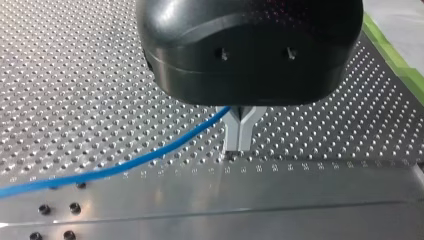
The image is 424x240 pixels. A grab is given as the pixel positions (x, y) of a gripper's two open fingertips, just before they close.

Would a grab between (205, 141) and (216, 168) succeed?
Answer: No

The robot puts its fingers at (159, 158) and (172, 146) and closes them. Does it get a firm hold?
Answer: No

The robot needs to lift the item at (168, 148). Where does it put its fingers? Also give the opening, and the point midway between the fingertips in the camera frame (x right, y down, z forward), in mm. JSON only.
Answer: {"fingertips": [[138, 153], [148, 172]], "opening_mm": 32, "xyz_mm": [-86, 39, 364]}

